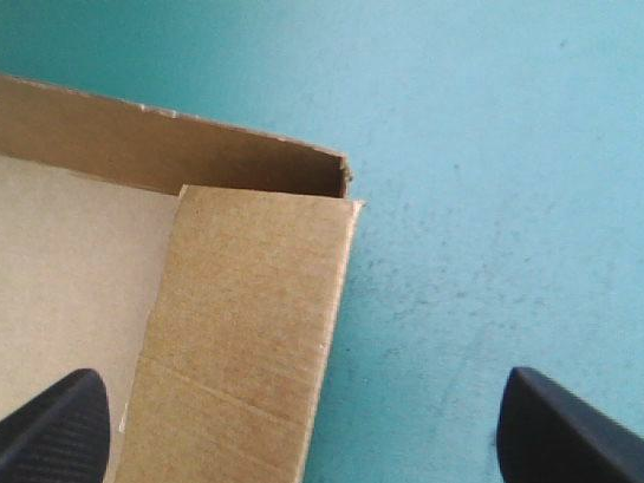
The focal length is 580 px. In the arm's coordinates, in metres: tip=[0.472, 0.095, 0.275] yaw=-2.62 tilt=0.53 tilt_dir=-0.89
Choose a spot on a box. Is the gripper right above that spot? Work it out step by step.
Box: at (84, 239)
Where the gripper would land: (327, 372)
Gap right in the picture: about -0.137 m
Gap up in the picture: about 0.072 m
Picture right, in the arm's axes = (cos(yaw), sin(yaw)) = (cos(-2.62), sin(-2.62)) = (-0.867, -0.498)
Picture up, in the arm's axes = (-sin(yaw), cos(yaw)) = (0.498, -0.867)
Move = gap right * picture right + gap up * picture up = -0.137 * (-0.867, -0.498) + 0.072 * (0.498, -0.867) = (0.155, 0.006) m
Target = tip + move = (0.472, 0.095) + (0.155, 0.006) = (0.627, 0.101) m
Distance to move = sqrt(0.155^2 + 0.006^2) = 0.155 m
Lined up (within 0.02 m)? 0.155 >= 0.02, so no
